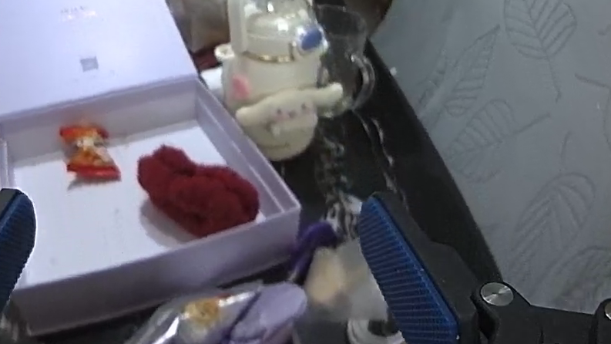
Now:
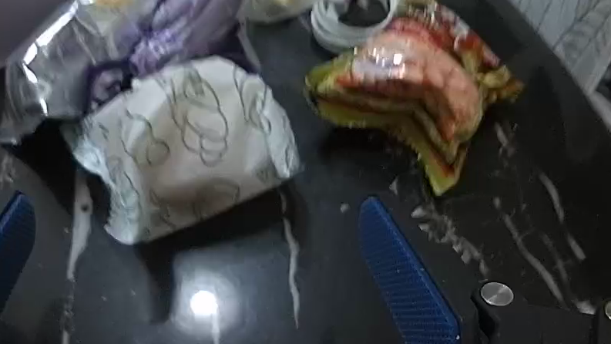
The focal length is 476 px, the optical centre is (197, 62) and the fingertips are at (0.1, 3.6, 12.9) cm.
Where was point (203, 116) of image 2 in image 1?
out of view
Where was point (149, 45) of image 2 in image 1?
out of view
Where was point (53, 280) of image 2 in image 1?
out of view
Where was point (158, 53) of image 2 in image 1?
out of view
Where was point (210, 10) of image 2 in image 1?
[279, 337]
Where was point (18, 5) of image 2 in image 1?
[118, 290]
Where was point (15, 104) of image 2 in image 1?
out of view
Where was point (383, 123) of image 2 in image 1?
out of view
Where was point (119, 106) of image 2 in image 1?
out of view
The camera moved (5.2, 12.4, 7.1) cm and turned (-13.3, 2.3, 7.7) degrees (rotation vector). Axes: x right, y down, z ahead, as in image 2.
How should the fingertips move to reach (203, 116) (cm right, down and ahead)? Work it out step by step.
In image 1: out of view, so can't triangulate
Estimated depth ≈ 16.6 cm
Right of the camera = (x - centre x) * depth / focal length = (203 - 197) * 16.6 / 476 = 0.2 cm
Down from the camera = (y - centre y) * depth / focal length = (116 - 62) * 16.6 / 476 = 1.9 cm
From the fingertips = (right, down, depth) - fingertips = (0.2, 1.9, 16.6) - (0.1, 3.6, 12.9) = (0.1, -1.7, 3.7) cm
Would closing now pinch that exact spot? no
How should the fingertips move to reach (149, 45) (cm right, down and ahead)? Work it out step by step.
In image 1: out of view, so can't triangulate
Estimated depth ≈ 22.1 cm
Right of the camera = (x - centre x) * depth / focal length = (149 - 197) * 22.1 / 476 = -2.2 cm
Down from the camera = (y - centre y) * depth / focal length = (45 - 62) * 22.1 / 476 = -0.8 cm
From the fingertips = (right, down, depth) - fingertips = (-2.2, -0.8, 22.1) - (0.1, 3.6, 12.9) = (-2.3, -4.4, 9.2) cm
Would closing now pinch that exact spot? no
